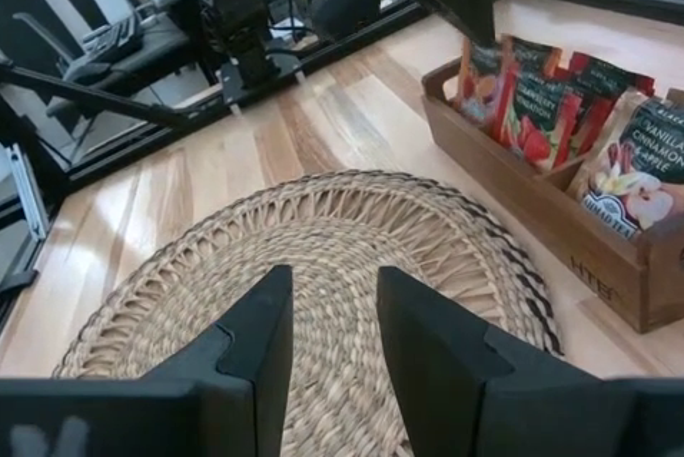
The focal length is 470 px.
Before approaching the wooden tray at (656, 285), how far must I move horizontally and vertically to be lined up?
right 148 millimetres, then down 49 millimetres

depth from camera for the wooden tray at (656, 285)
approx. 201 millimetres

